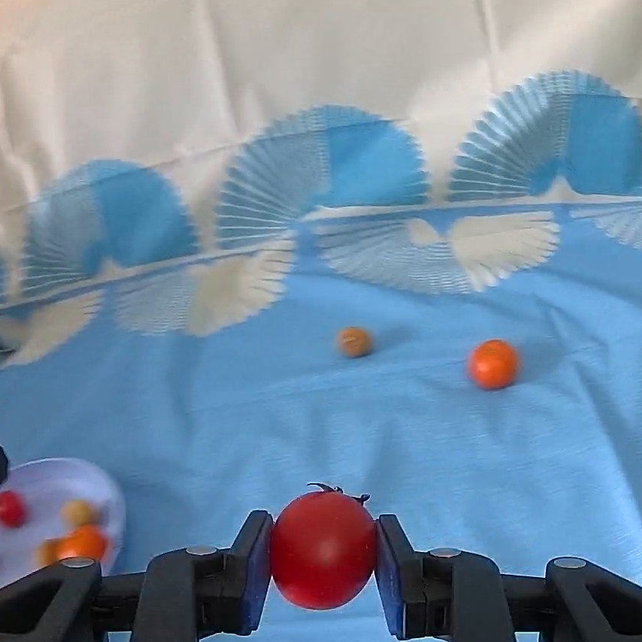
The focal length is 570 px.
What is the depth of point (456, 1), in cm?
52.0
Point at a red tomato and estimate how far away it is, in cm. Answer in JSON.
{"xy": [324, 537], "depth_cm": 12.3}
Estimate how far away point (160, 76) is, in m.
0.583
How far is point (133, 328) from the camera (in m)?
0.603
